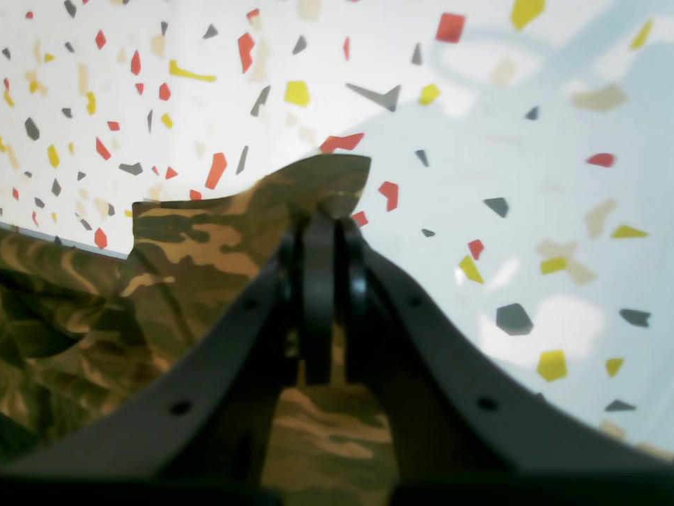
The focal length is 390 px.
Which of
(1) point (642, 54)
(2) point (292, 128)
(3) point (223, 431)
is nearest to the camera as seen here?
(3) point (223, 431)

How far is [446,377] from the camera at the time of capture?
0.206 ft

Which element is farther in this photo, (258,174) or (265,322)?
(258,174)

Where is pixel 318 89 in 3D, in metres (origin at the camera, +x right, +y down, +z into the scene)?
(-0.008, -0.069, 0.162)

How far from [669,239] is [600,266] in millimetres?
22

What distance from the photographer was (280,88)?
0.553 ft

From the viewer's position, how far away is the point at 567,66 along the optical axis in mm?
129

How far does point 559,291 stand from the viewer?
14.9 centimetres

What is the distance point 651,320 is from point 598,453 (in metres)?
0.122

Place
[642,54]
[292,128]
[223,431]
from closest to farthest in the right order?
1. [223,431]
2. [642,54]
3. [292,128]

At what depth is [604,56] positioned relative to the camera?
12.4cm

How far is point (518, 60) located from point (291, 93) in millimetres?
89

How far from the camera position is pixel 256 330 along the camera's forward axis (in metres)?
0.075

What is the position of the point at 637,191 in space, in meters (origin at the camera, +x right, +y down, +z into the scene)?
(0.101, -0.021, 0.130)

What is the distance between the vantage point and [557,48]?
5.08 inches

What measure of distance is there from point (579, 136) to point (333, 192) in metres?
0.093

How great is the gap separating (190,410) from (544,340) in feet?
0.477

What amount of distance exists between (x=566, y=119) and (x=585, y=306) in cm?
6.9

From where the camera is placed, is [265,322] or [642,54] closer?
[265,322]

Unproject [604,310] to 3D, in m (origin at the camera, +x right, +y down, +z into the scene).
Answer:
(0.100, 0.021, 0.145)

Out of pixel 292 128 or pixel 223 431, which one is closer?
pixel 223 431

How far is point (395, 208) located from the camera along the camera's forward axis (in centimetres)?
16.3

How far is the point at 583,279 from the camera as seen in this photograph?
145 mm
